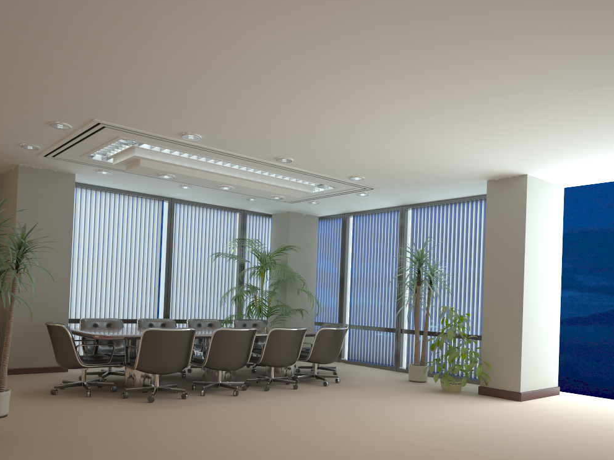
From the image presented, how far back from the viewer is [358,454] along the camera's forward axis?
167 inches

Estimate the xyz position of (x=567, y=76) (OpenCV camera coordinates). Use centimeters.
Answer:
(201, -118, 435)

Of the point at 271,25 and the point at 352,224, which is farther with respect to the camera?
the point at 352,224

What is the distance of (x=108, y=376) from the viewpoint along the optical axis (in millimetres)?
7838

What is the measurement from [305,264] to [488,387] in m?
5.00

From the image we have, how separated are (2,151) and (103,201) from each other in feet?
7.60

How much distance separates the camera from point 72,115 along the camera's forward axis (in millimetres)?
5782

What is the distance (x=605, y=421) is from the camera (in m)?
5.91

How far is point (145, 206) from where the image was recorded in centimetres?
1011

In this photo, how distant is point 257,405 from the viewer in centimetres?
609

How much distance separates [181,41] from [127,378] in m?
4.56

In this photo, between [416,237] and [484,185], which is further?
[416,237]

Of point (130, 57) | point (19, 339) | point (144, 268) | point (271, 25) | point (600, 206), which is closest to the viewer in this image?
point (271, 25)

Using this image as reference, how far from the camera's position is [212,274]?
10850 mm

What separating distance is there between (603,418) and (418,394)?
7.36ft

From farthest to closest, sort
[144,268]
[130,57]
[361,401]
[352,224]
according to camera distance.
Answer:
1. [352,224]
2. [144,268]
3. [361,401]
4. [130,57]

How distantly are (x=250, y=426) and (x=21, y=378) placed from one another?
13.5 ft

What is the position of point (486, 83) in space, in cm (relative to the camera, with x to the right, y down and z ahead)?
(145, -117, 455)

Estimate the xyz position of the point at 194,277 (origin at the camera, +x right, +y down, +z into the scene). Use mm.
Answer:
(-2184, 935, 10589)

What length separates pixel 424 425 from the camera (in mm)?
5389

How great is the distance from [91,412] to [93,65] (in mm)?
3324

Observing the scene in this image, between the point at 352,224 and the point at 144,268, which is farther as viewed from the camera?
the point at 352,224

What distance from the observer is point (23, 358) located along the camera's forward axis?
25.6 ft
